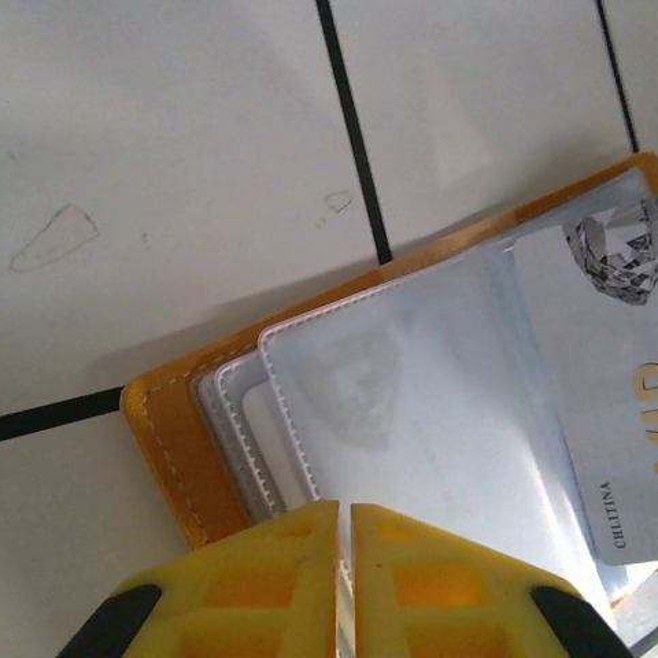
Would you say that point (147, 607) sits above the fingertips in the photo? no
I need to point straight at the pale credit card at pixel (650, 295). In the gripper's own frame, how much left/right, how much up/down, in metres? right: 0.067 m and up: 0.027 m
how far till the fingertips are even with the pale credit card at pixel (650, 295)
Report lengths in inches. ~1.6 in
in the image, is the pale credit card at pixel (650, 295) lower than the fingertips no
